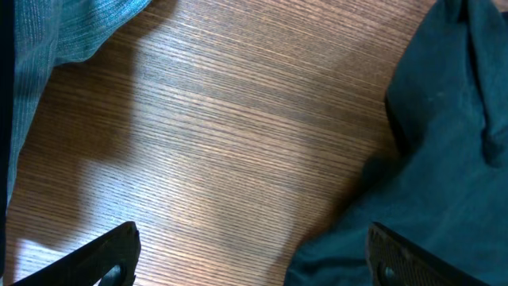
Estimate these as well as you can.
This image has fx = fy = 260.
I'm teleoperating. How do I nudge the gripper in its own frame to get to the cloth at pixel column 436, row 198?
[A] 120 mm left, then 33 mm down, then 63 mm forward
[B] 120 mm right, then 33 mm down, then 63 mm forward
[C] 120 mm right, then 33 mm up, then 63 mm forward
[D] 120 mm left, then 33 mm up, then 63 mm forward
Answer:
[B]
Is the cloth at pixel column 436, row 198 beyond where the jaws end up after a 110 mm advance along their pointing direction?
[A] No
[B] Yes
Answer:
[A]
